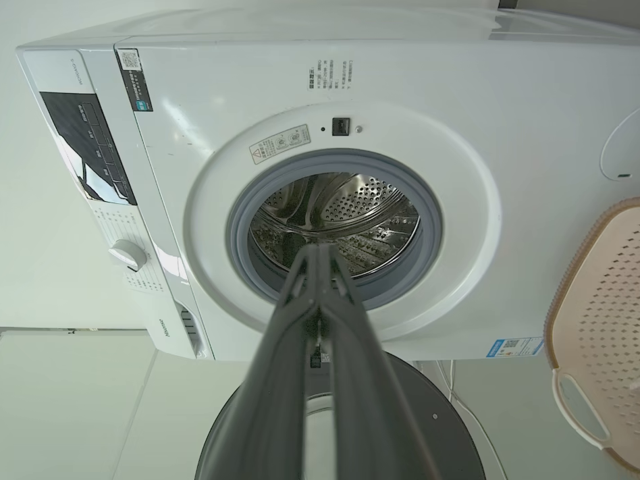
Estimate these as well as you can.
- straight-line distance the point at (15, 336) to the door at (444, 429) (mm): 2000
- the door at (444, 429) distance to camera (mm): 568
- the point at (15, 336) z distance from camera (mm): 1579
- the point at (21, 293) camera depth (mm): 1413
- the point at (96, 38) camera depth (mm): 359
